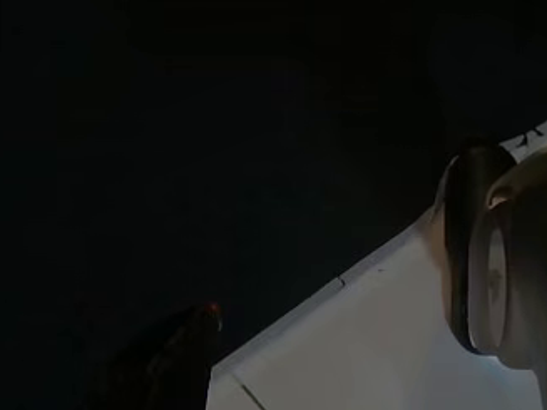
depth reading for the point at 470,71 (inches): 21.5
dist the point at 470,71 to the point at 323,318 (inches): 10.0
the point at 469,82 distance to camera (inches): 21.5
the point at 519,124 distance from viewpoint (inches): 21.8
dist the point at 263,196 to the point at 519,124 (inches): 8.9
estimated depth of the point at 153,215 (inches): 22.1
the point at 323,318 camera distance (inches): 24.1
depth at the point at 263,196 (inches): 22.1
